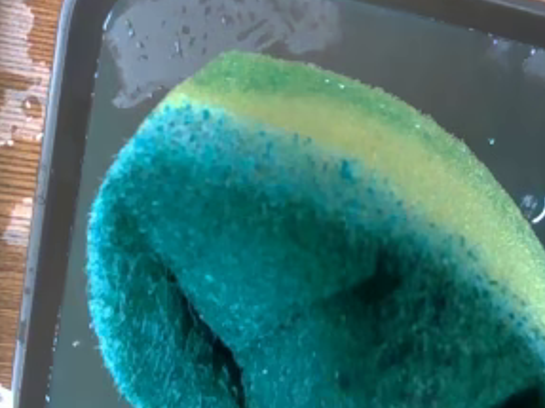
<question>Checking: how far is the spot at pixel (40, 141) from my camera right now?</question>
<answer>237 mm.</answer>
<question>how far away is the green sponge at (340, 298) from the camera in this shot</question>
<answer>73 mm.</answer>
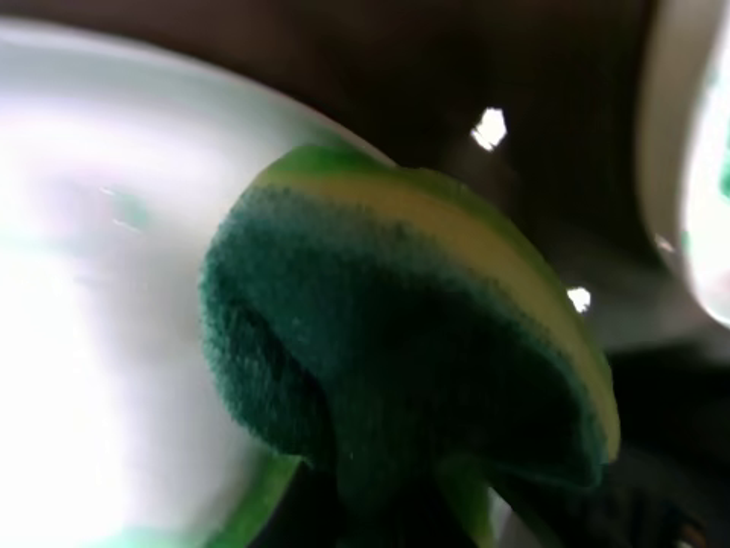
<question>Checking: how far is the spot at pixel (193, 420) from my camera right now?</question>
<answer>104 mm.</answer>
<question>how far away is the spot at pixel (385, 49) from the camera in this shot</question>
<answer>94 mm.</answer>
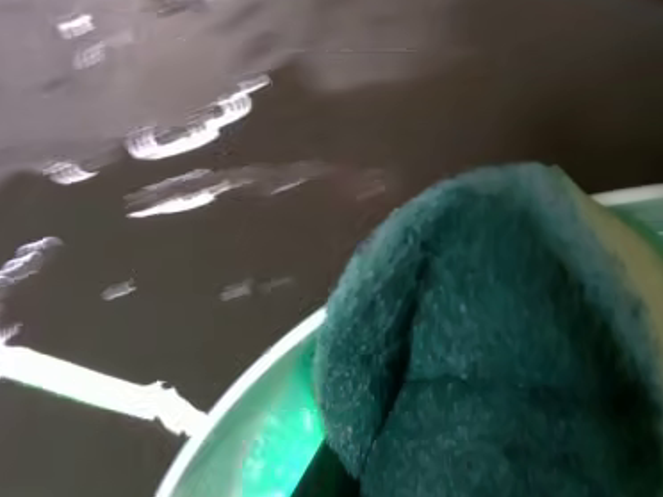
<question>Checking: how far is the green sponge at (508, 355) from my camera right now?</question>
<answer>67 mm.</answer>
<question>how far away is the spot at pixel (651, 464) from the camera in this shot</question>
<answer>65 mm.</answer>
